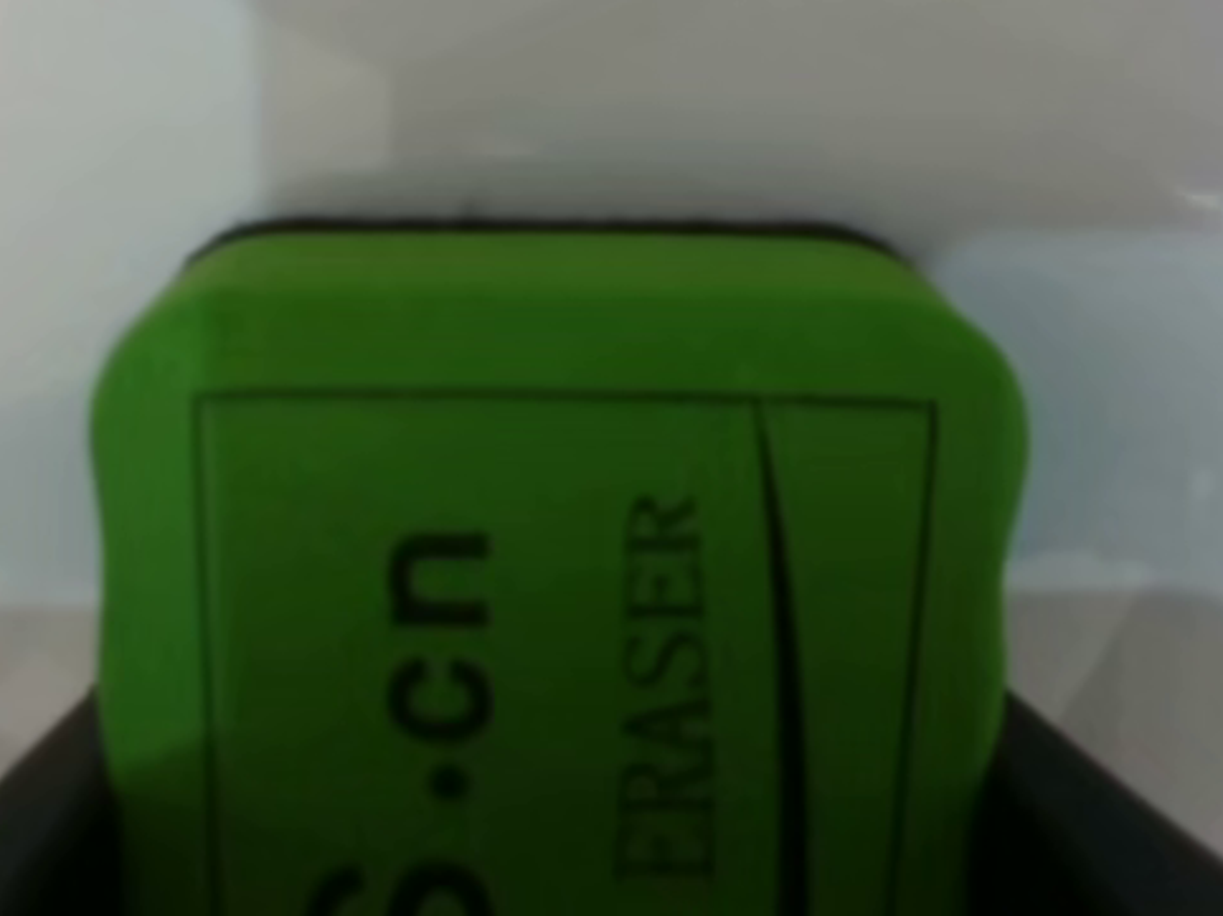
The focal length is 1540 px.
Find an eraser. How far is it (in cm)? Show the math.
Position in the image: (559, 589)
Edges: (105, 596), (1003, 596)
Size in the image = 1003 - 105 = 898 px
Real size: about 5.5 cm
Distance = focal length * real size / size in the image = 1540 * 5.5 / 898 = 9.4 cm
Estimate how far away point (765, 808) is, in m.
0.097
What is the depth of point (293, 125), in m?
0.112
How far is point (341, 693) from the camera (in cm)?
9.6
